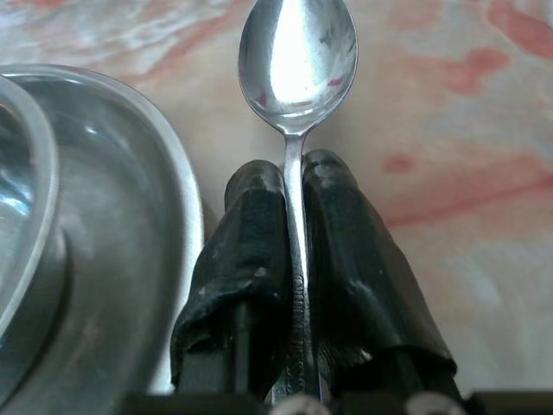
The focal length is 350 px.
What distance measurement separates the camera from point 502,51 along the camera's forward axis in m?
0.17

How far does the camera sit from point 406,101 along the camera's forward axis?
160 mm

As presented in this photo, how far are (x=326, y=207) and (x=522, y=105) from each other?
0.443 feet

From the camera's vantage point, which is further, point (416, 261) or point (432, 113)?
point (432, 113)

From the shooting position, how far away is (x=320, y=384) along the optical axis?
66 mm

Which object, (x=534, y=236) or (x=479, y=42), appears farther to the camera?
(x=479, y=42)

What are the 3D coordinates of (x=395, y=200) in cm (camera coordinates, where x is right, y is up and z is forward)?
(4.4, 0.2, 13.0)

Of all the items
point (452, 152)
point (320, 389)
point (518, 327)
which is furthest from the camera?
point (452, 152)

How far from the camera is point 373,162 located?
14.1 centimetres

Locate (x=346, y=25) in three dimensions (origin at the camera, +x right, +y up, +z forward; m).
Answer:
(0.023, 0.059, 0.114)

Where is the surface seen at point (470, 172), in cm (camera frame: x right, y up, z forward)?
(7.5, 1.3, 13.4)

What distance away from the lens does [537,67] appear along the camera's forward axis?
0.17 metres

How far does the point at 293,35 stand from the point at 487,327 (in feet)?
0.36

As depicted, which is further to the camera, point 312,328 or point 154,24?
point 154,24

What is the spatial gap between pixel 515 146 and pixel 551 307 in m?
0.07

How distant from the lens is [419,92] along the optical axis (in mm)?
163

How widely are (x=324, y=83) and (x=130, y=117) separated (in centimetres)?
7.2

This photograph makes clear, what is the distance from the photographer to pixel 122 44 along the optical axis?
0.22 metres

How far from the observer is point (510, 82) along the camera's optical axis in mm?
161

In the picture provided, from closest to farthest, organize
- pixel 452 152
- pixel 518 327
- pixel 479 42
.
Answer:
pixel 518 327 < pixel 452 152 < pixel 479 42

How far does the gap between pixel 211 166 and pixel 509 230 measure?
0.11 metres

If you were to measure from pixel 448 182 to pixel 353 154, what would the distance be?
37 millimetres

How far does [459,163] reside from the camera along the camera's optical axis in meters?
0.14
